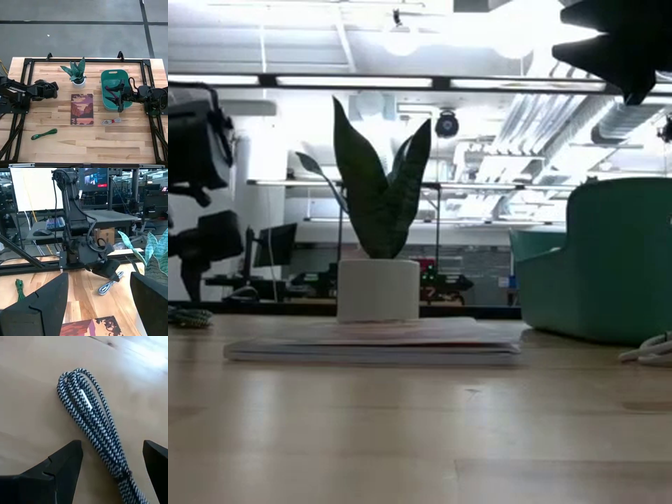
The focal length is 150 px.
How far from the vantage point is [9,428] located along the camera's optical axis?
11.4 centimetres

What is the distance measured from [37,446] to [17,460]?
0.050ft

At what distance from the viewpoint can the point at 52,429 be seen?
0.121 m

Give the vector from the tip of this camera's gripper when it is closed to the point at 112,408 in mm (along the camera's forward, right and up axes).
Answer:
(28, 3, 31)

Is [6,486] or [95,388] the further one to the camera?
[95,388]

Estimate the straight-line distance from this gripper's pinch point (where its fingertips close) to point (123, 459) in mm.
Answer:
11

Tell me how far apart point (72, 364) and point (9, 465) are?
0.098m

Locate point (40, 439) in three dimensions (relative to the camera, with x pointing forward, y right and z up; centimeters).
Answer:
(11.7, -3.2, -1.4)

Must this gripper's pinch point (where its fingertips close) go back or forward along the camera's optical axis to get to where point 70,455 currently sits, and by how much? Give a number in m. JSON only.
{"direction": "back", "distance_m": 0.026}

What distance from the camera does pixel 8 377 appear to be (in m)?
0.127

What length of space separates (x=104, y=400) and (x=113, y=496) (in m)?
0.076

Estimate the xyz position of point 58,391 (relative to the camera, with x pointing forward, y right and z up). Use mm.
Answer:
(123, -20, 22)

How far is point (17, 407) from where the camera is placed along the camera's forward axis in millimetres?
121

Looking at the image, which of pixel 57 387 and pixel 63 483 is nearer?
pixel 63 483

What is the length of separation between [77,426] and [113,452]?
0.036 meters

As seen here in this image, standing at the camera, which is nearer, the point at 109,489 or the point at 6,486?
the point at 6,486

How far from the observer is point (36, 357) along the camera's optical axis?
138 millimetres

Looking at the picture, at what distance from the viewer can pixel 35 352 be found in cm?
13.9

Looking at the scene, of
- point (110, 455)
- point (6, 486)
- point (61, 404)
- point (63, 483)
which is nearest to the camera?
point (6, 486)

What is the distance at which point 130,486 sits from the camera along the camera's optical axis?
0.339 ft

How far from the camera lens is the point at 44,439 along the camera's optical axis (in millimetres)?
118

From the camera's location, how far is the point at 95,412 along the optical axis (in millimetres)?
115

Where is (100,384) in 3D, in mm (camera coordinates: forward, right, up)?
(140, 15, 33)

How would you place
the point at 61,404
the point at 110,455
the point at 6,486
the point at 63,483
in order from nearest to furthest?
the point at 6,486, the point at 63,483, the point at 110,455, the point at 61,404

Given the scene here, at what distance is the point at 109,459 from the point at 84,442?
0.024 meters

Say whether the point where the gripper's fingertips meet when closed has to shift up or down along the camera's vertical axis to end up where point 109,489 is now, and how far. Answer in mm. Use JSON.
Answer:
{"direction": "down", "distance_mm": 34}

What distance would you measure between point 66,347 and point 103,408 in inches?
2.79
